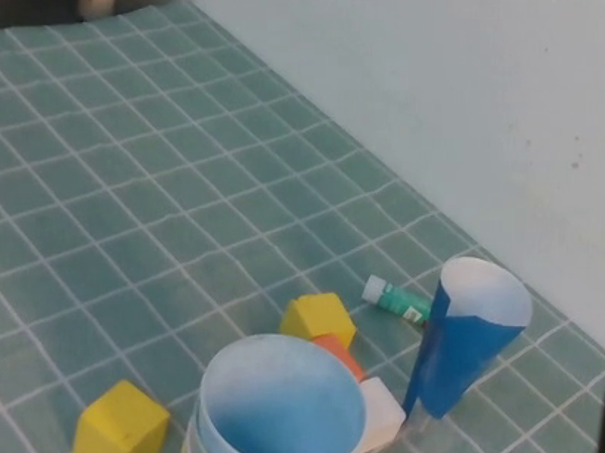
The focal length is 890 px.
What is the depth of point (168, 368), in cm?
54.0
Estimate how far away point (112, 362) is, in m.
0.533
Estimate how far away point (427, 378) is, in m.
0.523
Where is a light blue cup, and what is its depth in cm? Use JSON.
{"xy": [282, 412], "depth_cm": 44.9}
